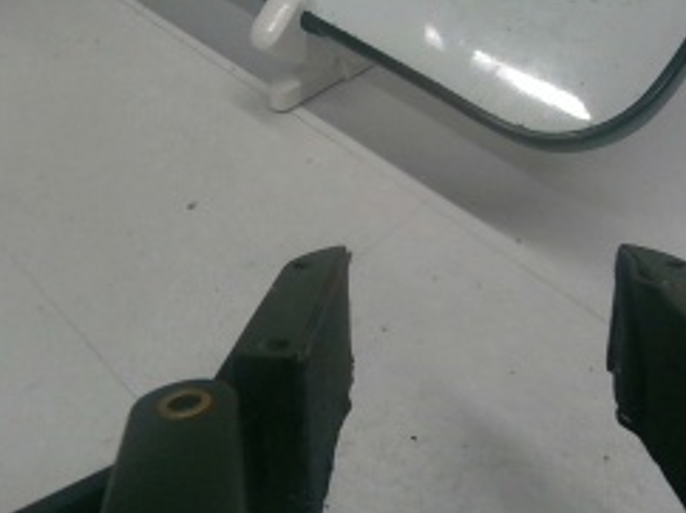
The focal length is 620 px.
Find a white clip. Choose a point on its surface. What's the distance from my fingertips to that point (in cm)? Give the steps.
Where the fingertips would meet: at (475, 296), depth ≈ 11.2 cm
White clip: at (324, 60), depth ≈ 20.6 cm
Ahead = object depth - fingertip depth = 20.6 - 11.2 = 9.4 cm
Right of the fingertips ≈ -4.3 cm
Down from the fingertips ≈ -7.3 cm
Straight-line distance = sqrt(ahead^2 + right^2 + down^2) = sqrt(9.4^2 + (-4.3)^2 + (-7.3)^2) = 12.7 cm
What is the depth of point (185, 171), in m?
0.191
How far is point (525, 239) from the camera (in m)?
0.175
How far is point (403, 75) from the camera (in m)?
0.175
